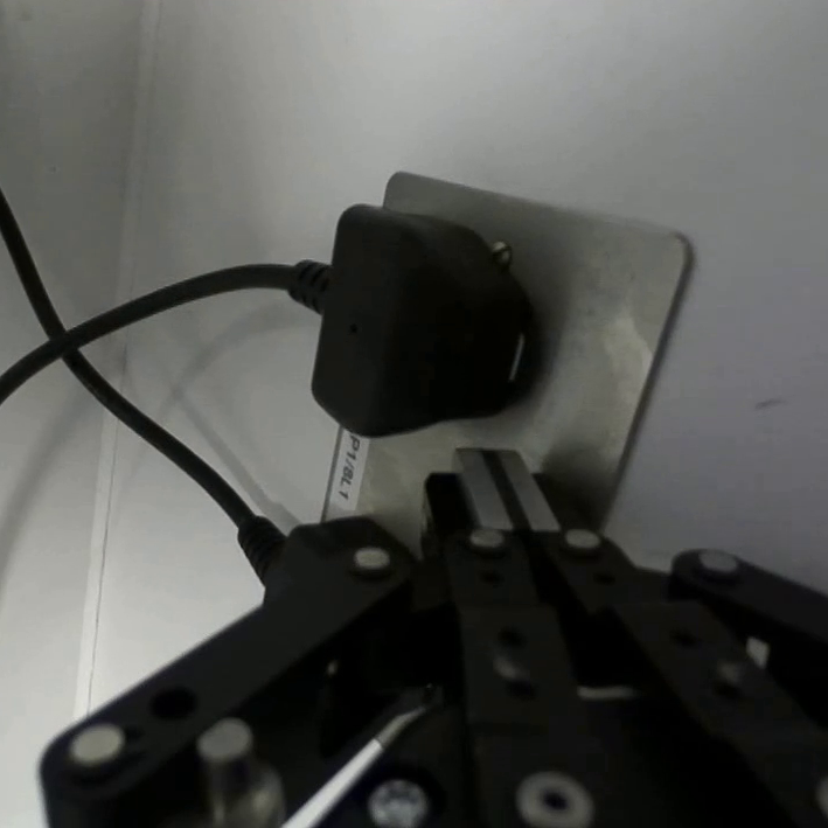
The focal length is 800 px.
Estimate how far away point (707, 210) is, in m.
0.136
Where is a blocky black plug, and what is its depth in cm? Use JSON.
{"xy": [423, 335], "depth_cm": 16.4}
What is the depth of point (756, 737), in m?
0.078
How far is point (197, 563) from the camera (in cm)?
30.7
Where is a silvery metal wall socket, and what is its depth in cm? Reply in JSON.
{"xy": [600, 265], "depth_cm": 15.3}
